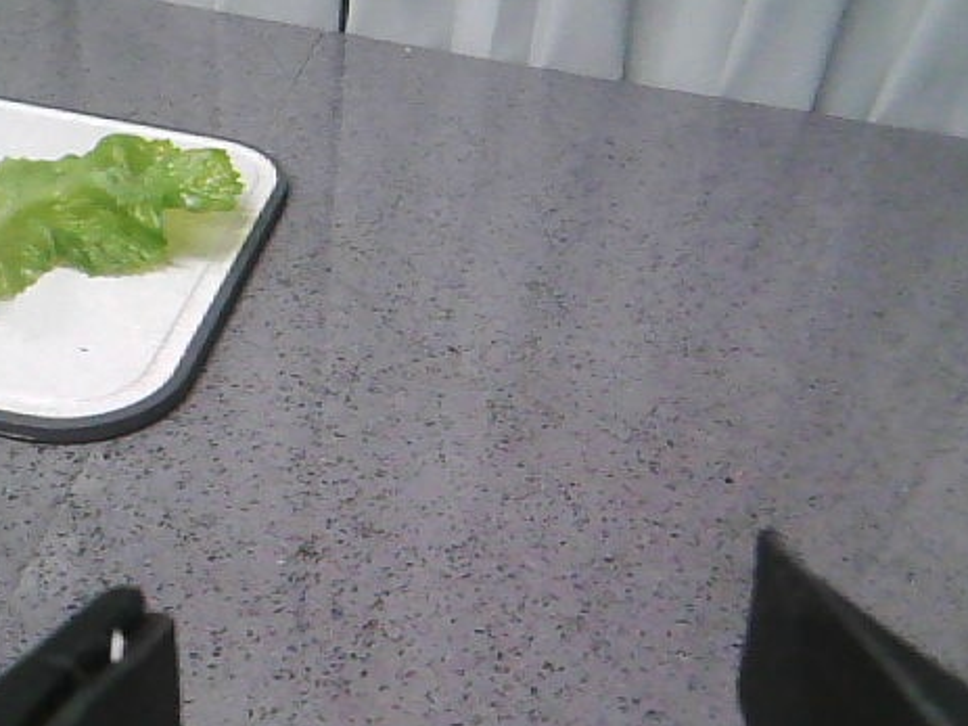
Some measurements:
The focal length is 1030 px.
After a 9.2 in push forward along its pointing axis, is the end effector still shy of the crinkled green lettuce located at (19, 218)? yes
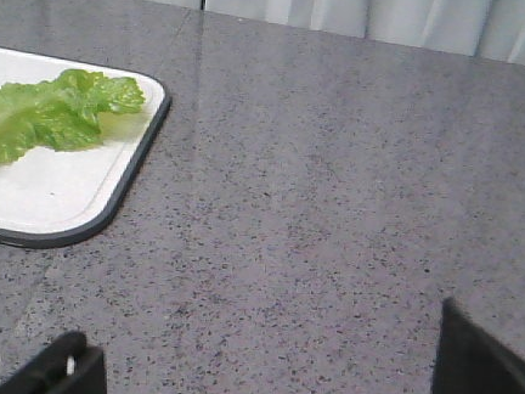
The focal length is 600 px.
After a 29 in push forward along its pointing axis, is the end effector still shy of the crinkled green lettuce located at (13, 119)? no
